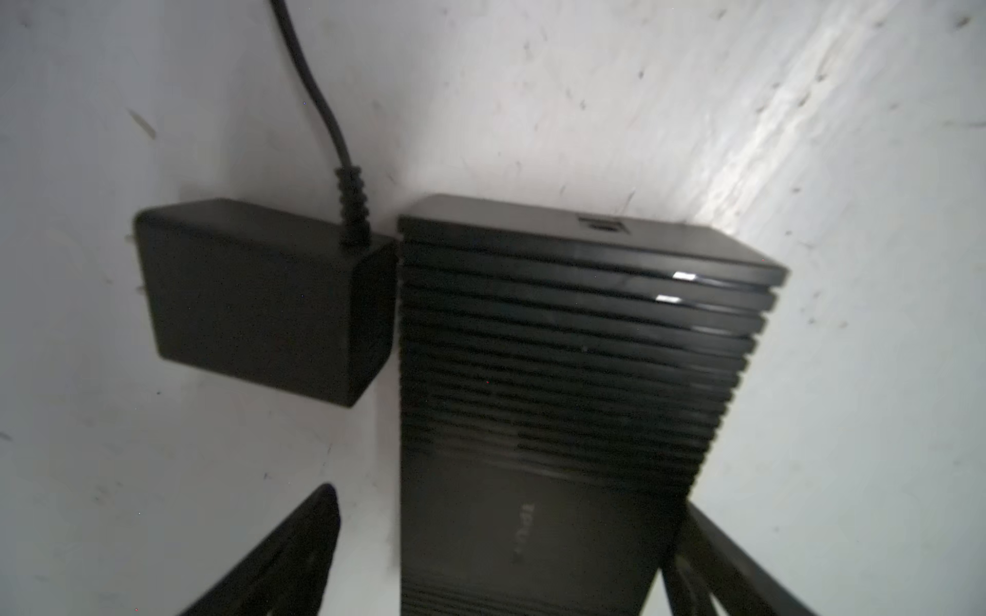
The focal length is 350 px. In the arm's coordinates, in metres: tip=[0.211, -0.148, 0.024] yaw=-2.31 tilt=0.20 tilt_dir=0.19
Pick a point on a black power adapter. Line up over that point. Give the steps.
Black power adapter: pixel (268, 287)
Spot straight below the gripper: (487, 500)
Gap right in the picture ~ -0.045 m
Gap up in the picture ~ 0.057 m
Picture right, in the arm's axes = (cos(yaw), sin(yaw)) = (cos(-2.31), sin(-2.31)) = (-0.674, -0.739)
Picture up, in the arm's axes = (-sin(yaw), cos(yaw)) = (0.739, -0.674)
Move = gap right * picture right + gap up * picture up = -0.045 * (-0.674, -0.739) + 0.057 * (0.739, -0.674) = (0.072, -0.005) m
Goal = tip + move = (0.211, -0.148) + (0.072, -0.005) = (0.283, -0.153) m
Length of the move = sqrt(0.072**2 + (-0.005)**2) = 0.072 m
Already lined up (within 0.02 m)? 0.072 >= 0.02, so no
